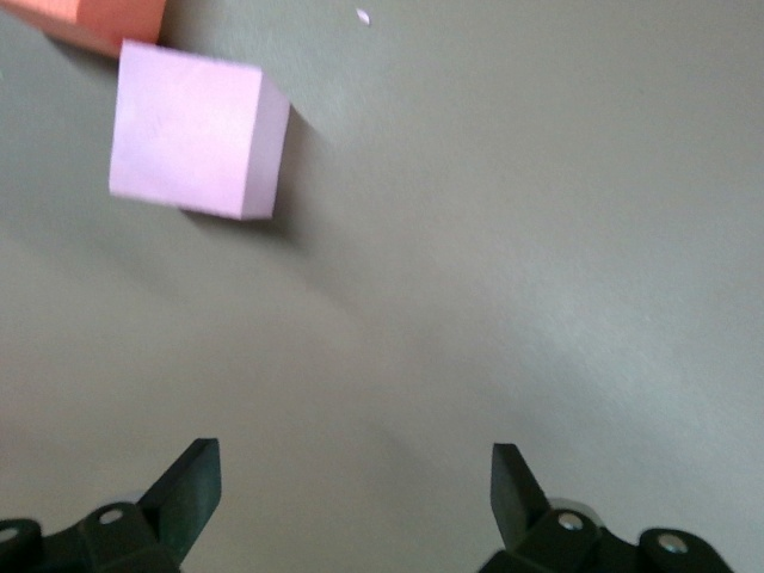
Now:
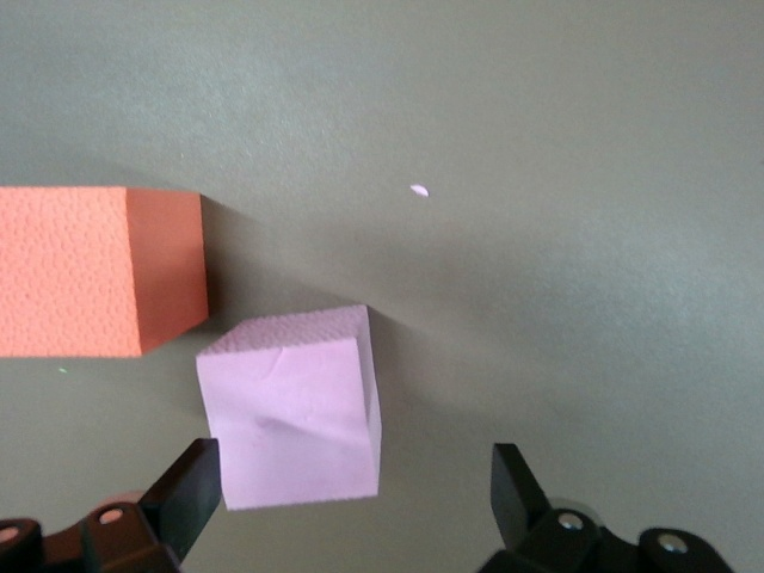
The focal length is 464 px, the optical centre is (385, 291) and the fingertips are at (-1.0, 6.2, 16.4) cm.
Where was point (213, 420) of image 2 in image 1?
[121, 107]
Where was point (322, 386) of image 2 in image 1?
[222, 102]
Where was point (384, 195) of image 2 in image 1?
[333, 10]
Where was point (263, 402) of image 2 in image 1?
[168, 103]
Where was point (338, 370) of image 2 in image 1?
[239, 94]
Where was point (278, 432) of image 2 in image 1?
[173, 136]
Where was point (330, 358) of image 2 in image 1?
[235, 81]
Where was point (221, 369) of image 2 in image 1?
[143, 62]
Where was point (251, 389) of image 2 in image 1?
[162, 89]
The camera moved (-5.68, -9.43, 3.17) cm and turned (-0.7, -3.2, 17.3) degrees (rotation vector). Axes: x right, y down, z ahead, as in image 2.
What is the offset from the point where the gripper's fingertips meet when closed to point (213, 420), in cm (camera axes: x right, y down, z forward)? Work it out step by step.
In image 1: (121, 107)
Lens distortion: small
With the camera's turn undone = (121, 107) rotated by (0.7, 3.2, -17.3) degrees = (111, 187)
Parallax in y = 187 - 420 = -233 px
Pixels from centre = 187 - 291 = -104 px
Depth = (focal length × move down - pixels from centre × move ahead) / parallax = (464 × (-9.43) - (-104) × 3.17) / (-233) = (-4375.52 - (-329.68)) / (-233) = -4045.84 / (-233) = 17.4 cm
Right of the camera = (x - centre x) × depth / focal length = (213 - 385) × 17.4 / 464 = -6.4 cm
Down from the camera = (y - centre y) × depth / focal length = (420 - 291) × 17.4 / 464 = 4.8 cm
From the fingertips = (right, down, depth) - fingertips = (-6.4, 4.8, 17.4) - (-1.0, 6.2, 16.4) = (-5.4, -1.4, 1.0) cm
If I closed now, would that point be between the fingertips? no
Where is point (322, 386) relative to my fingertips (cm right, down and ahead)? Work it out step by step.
In image 1: (222, 102)
Lens distortion: small
With the camera's turn undone = (222, 102) rotated by (0.7, 3.2, -17.3) degrees = (201, 152)
Parallax in y = 152 - 386 = -234 px
Pixels from centre = 152 - 291 = -139 px
Depth = (focal length × move down - pixels from centre × move ahead) / parallax = (464 × (-9.43) - (-139) × 3.17) / (-234) = (-4375.52 - (-440.63)) / (-234) = -3934.89 / (-234) = 16.8 cm
Right of the camera = (x - centre x) × depth / focal length = (322 - 385) × 16.8 / 464 = -2.3 cm
Down from the camera = (y - centre y) × depth / focal length = (386 - 291) × 16.8 / 464 = 3.4 cm
From the fingertips = (right, down, depth) - fingertips = (-2.3, 3.4, 16.8) - (-1.0, 6.2, 16.4) = (-1.3, -2.8, 0.4) cm
If I closed now, would that point be between the fingertips? no
